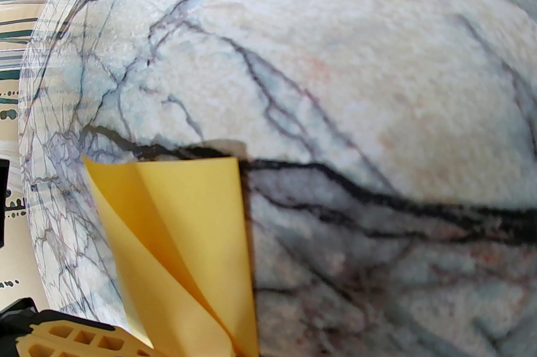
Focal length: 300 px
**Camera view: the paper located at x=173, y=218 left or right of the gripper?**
To line up with the paper located at x=173, y=218, the gripper must shift left.

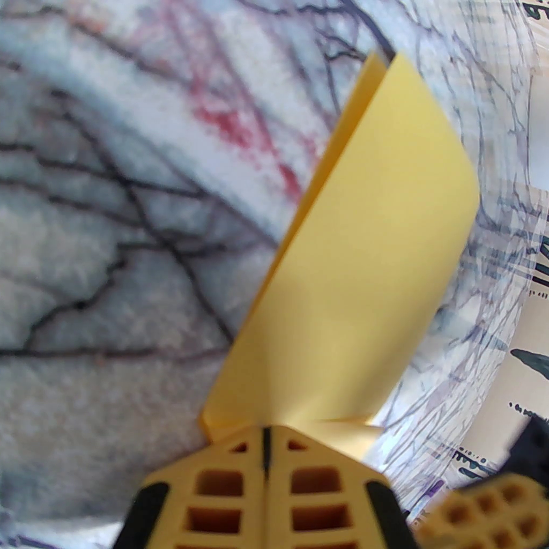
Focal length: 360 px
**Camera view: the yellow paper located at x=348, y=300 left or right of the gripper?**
To line up with the yellow paper located at x=348, y=300, the gripper must shift right.

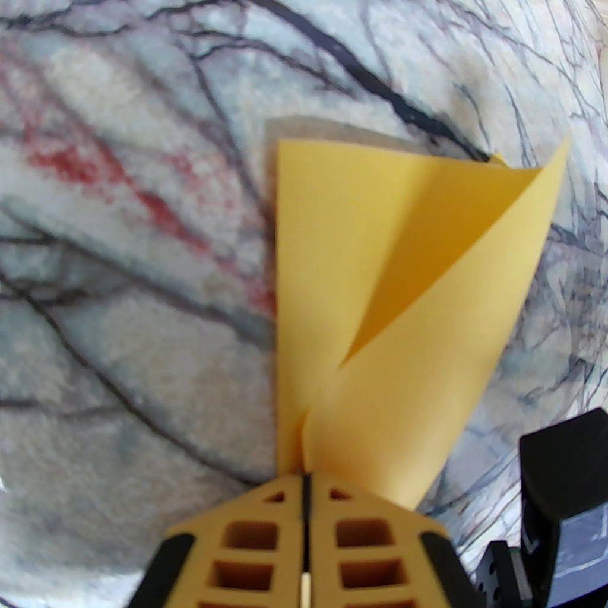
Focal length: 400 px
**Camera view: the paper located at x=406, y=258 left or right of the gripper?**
To line up with the paper located at x=406, y=258, the gripper must shift right.

